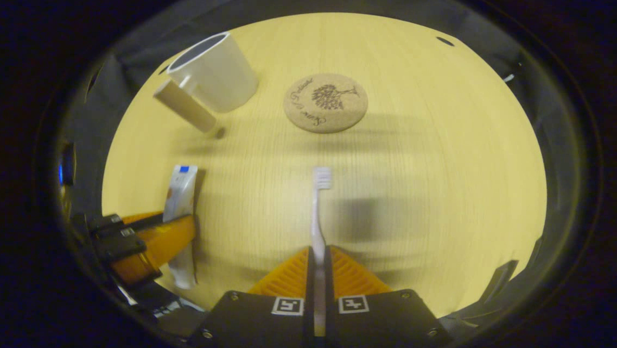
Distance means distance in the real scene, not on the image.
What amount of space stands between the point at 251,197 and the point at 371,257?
116 millimetres

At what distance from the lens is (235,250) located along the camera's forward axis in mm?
135

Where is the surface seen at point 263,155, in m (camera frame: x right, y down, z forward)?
(-0.041, -0.019, 0.153)

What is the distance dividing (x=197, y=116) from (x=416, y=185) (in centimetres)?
19.9

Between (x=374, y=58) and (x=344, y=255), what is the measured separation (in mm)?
255

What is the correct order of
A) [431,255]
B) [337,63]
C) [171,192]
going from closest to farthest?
1. [431,255]
2. [171,192]
3. [337,63]

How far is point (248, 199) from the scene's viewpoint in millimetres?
145

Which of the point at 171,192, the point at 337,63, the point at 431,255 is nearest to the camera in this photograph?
the point at 431,255

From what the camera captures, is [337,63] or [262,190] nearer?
[262,190]

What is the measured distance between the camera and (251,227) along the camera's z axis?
0.453 feet

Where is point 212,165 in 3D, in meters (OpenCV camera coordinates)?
(-0.099, -0.011, 0.160)

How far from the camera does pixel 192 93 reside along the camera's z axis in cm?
11.9

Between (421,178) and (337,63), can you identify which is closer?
(421,178)

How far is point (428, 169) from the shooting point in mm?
127

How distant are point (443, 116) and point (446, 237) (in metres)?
0.140

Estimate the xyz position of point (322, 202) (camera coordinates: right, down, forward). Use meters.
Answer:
(0.011, 0.025, 0.135)

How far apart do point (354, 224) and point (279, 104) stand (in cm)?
14.8

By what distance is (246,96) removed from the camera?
16.9cm

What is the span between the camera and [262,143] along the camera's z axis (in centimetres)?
15.6

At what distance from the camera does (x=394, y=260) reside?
0.372 feet

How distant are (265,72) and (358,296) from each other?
10.43 inches

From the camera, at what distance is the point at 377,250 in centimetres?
11.8

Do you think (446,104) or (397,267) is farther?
(446,104)
